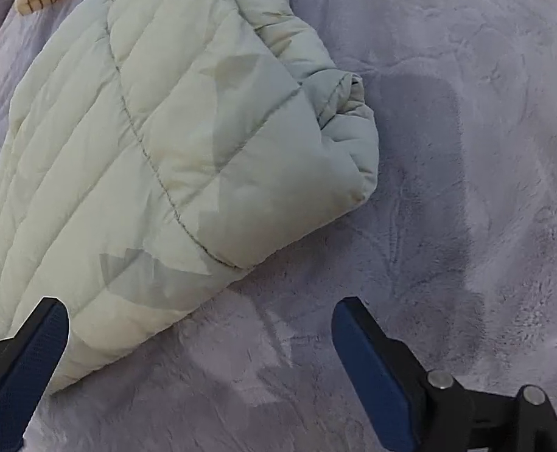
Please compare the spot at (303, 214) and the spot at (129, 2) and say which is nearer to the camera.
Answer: spot at (303, 214)
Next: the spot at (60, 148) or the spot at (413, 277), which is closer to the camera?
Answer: spot at (413, 277)
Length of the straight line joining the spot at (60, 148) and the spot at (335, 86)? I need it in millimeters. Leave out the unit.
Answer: 168
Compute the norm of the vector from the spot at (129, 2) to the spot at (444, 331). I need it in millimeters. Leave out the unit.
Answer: 234
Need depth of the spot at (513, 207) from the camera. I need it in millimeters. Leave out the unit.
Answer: 121
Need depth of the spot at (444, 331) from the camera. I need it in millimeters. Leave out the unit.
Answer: 132
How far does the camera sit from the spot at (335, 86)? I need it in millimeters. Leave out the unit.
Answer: 141
